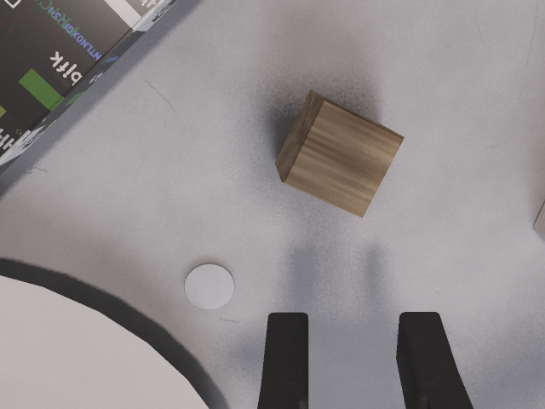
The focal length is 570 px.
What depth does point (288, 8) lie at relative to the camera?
0.711 feet

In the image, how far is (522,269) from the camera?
0.838 feet

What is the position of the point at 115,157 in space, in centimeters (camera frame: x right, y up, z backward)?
(-6.2, 1.9, -22.8)

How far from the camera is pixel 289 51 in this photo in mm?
221

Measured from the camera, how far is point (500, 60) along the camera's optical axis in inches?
8.98

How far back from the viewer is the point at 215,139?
0.229m

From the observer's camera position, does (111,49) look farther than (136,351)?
No

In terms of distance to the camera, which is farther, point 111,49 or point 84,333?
point 84,333

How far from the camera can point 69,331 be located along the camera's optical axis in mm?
227

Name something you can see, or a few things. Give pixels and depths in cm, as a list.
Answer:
- cube [336, 154]: 20.0 cm
- coin [209, 285]: 24.4 cm

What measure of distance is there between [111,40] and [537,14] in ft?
0.539

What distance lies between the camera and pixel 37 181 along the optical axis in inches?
8.98

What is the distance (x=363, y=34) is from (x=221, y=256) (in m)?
0.107

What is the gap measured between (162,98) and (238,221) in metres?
0.058

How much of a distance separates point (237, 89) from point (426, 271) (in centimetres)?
11.5

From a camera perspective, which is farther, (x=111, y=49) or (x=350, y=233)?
(x=350, y=233)

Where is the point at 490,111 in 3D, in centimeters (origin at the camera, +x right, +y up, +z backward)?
(9.1, 3.9, -23.4)

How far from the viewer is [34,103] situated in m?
0.190
